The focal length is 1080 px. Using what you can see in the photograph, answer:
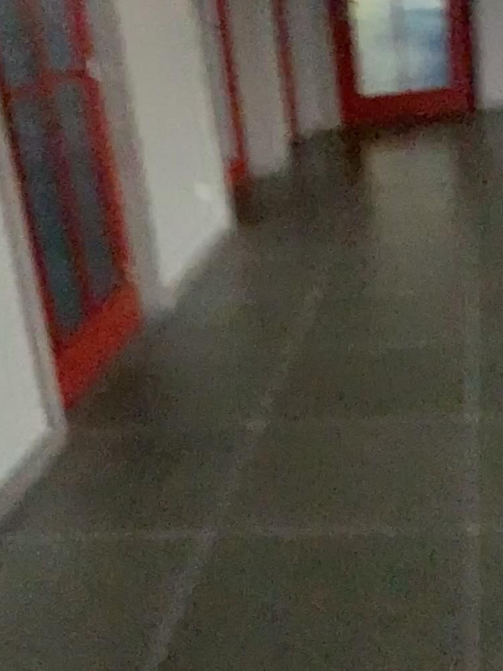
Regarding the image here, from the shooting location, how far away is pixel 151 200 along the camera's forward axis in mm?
4750

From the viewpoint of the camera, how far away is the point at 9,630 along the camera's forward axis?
2.56m

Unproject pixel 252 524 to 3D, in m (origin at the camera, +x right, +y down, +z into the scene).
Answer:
(0.00, 0.50, 2.90)

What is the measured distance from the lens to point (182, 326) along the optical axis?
4554 mm

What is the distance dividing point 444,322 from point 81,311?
4.65 feet

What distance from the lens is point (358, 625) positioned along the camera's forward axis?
2.41m

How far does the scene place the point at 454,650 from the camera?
228cm

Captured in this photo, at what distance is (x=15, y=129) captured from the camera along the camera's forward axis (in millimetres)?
3573

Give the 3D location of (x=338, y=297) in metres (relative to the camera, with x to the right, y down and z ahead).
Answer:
(0.38, -0.17, 4.68)

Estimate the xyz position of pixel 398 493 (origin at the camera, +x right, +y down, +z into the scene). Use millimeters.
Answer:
(403, 431, 2959)

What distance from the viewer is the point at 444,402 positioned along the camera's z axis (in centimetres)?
349

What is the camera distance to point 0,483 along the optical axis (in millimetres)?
3163

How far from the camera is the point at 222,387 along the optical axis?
3.86 m
